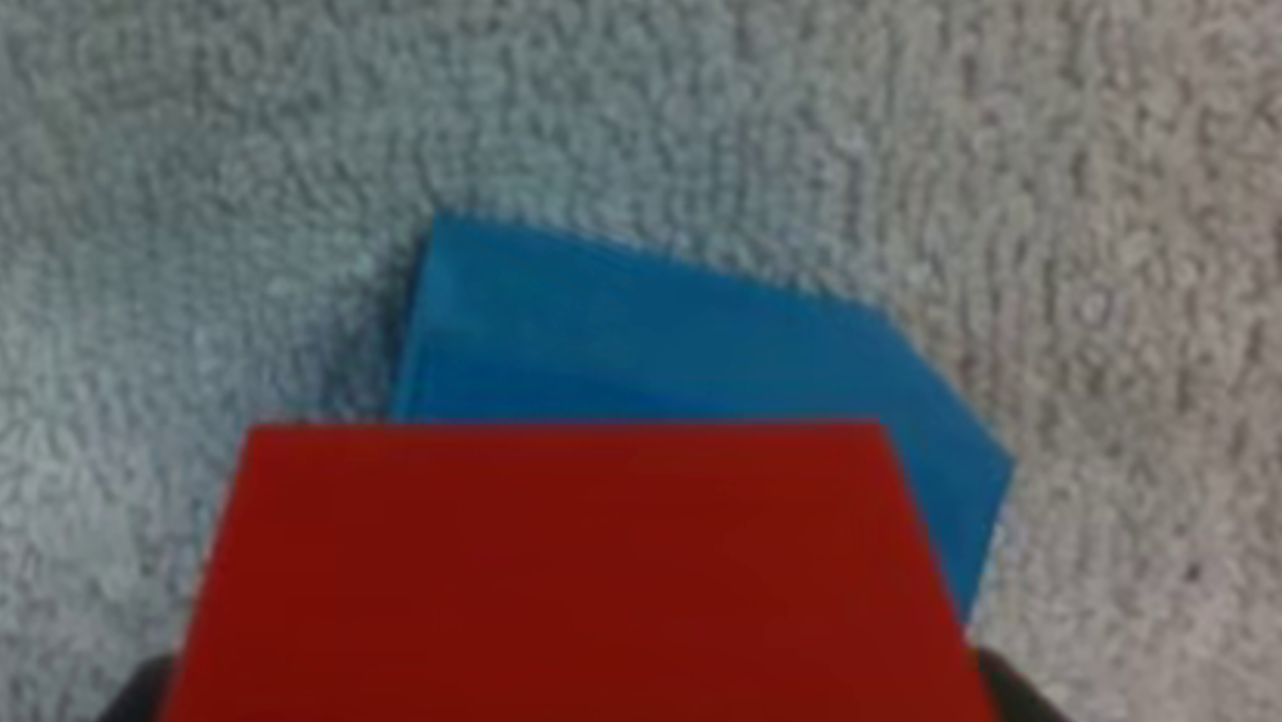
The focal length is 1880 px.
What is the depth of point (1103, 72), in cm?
16.1
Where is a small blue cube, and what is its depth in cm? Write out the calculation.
Position in the image: (534, 323)
Edge pixels: (417, 287), (1004, 493)
Size in pixels = √((1004 - 417)² + (493 - 287)²) = 622 px
Real size ≈ 4.5 cm
Distance = focal length · real size / size in pixels = 1880 · 4.5 / 622 = 13.6 cm
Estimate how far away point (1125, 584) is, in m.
0.175
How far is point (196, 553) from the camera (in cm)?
16.9
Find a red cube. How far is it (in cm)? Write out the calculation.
Position in the image: (540, 673)
Edge pixels: (178, 672), (976, 672)
Size in pixels = 976 - 178 = 798 px
Real size ≈ 3.7 cm
Distance = focal length · real size / size in pixels = 1880 · 3.7 / 798 = 8.7 cm
